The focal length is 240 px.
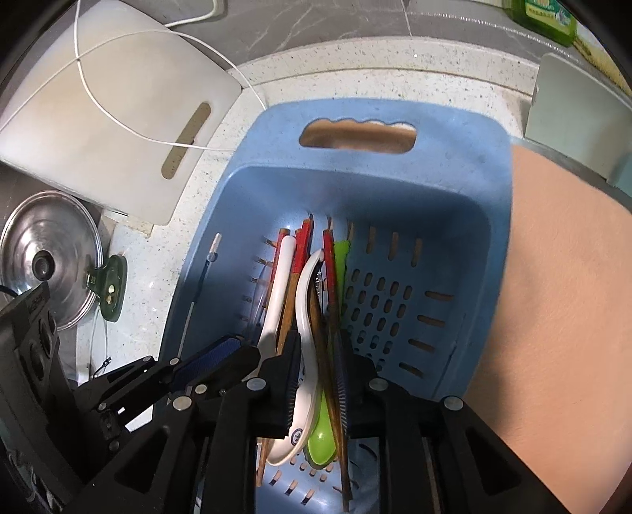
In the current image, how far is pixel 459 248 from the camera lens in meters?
0.13

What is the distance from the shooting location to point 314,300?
18.0 centimetres

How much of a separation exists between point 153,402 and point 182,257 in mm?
207

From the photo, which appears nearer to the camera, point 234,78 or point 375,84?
point 375,84

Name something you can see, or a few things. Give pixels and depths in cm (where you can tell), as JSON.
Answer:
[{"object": "green spoon", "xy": [322, 435], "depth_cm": 15.3}, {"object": "white cutting board", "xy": [99, 119]}, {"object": "tan mat", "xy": [553, 277]}, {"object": "blue basket", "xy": [454, 131], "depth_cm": 10.0}, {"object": "steel pot lid", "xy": [44, 257]}]

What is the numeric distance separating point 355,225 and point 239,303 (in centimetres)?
11.7

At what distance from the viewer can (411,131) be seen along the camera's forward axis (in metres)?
0.11

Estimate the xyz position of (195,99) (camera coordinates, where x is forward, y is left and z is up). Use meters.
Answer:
(0.270, 0.189, 0.272)

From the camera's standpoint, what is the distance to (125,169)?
22.9 cm

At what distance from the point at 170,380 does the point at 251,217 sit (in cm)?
13.5

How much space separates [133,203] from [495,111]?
1.509ft

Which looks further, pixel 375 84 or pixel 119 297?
pixel 119 297

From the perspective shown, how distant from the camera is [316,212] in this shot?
190 mm

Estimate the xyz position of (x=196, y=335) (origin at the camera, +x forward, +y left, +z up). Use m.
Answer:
(0.169, 0.095, -0.047)

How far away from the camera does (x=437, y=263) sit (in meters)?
0.15

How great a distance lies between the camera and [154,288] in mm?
296

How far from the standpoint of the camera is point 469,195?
0.303 feet

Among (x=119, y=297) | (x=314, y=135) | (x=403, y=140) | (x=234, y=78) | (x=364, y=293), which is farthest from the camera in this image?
(x=119, y=297)
